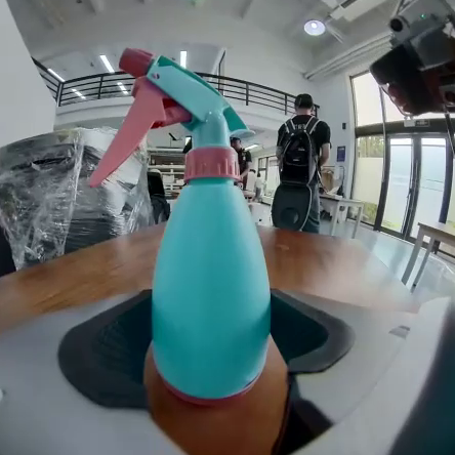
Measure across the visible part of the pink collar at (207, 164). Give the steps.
Real size ~ 2.5 cm
Edge pixels: (186, 165), (237, 163)
Apparent size = sqrt((237 - 186)**2 + (165 - 163)**2) = 51 px
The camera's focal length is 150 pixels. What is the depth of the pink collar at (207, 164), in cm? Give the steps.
Depth = focal length * real size / apparent size = 150 * 2.5 / 51 = 7.4 cm
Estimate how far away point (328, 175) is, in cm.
367.7
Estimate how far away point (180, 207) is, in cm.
7.2
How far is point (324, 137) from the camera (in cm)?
109.3
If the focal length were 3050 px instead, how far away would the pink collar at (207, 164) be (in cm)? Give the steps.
Depth = focal length * real size / apparent size = 3050 * 2.5 / 51 = 149.5 cm
